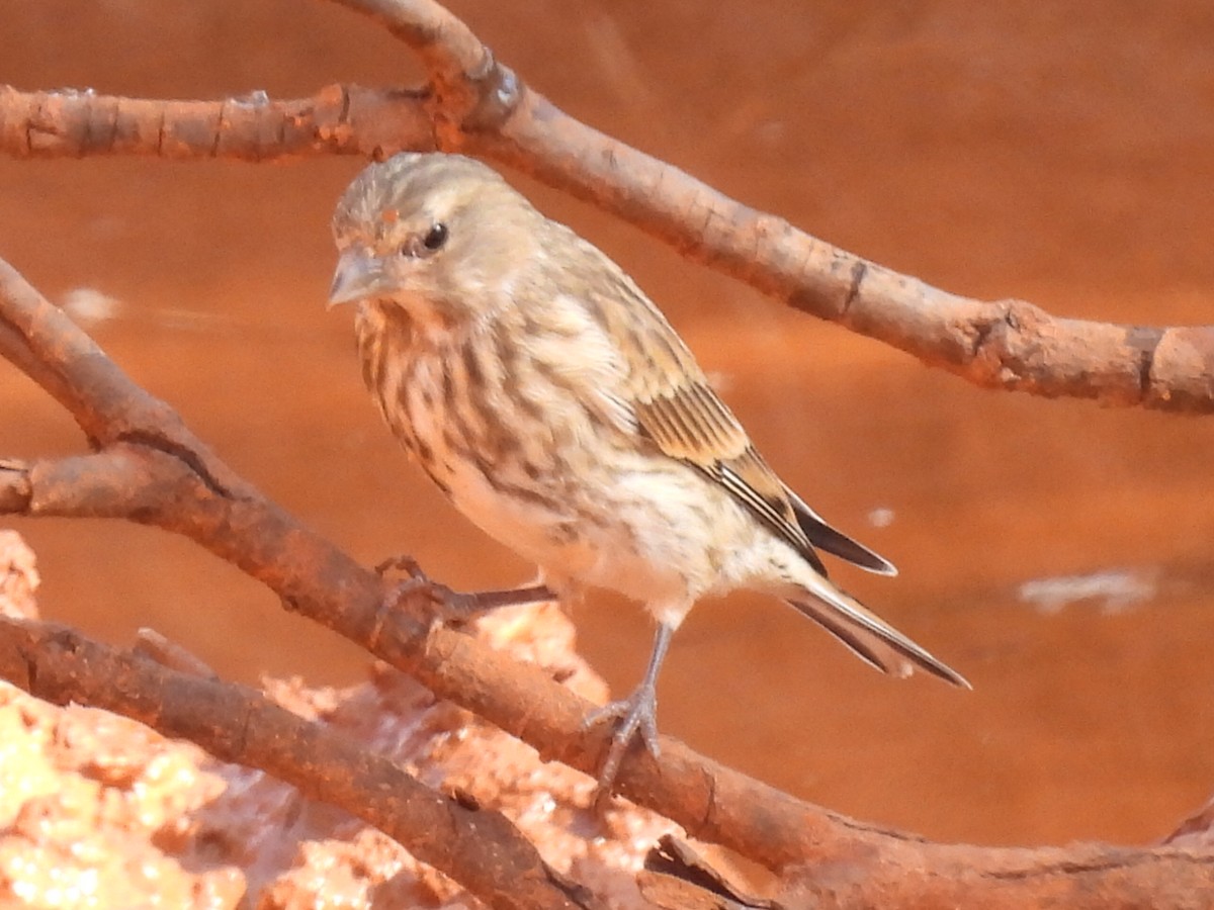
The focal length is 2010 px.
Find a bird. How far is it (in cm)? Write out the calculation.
Pixel: (576, 419)
Edges: (347, 190), (959, 686)
Size in pixels = sqrt((959 - 347)^2 + (686 - 190)^2) = 788 px
Physical size ≈ 11.5 cm
Distance from the camera = focal length * physical size / size in pixels = 2010 * 11.5 / 788 = 29.3 cm
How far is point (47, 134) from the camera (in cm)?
29.3
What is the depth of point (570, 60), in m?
0.426
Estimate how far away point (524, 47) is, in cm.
42.3
